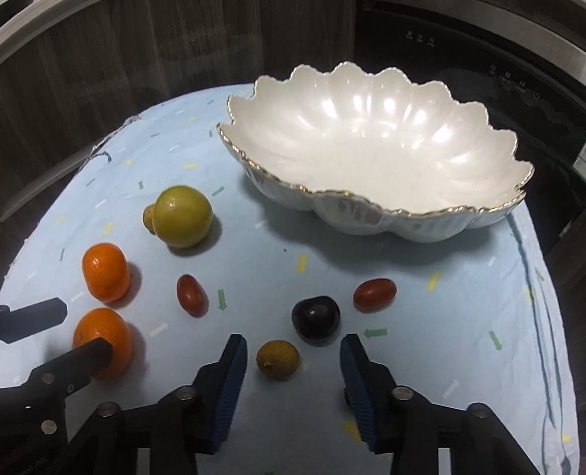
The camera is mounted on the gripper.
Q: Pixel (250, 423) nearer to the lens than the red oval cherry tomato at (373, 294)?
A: Yes
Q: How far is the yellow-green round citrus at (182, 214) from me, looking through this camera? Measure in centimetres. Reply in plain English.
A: The yellow-green round citrus at (182, 214) has a depth from the camera of 18.0 centimetres.
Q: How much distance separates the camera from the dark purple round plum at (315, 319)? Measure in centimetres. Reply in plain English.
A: In this image, the depth of the dark purple round plum at (315, 319) is roughly 14.6 centimetres.
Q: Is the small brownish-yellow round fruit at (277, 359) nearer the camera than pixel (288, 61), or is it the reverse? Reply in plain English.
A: Checking the small brownish-yellow round fruit at (277, 359) against pixel (288, 61), the one with less depth is the small brownish-yellow round fruit at (277, 359).
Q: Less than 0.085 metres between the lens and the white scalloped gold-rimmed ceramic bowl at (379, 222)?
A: No
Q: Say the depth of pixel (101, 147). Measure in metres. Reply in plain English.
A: In this image, the depth of pixel (101, 147) is roughly 0.335 metres.
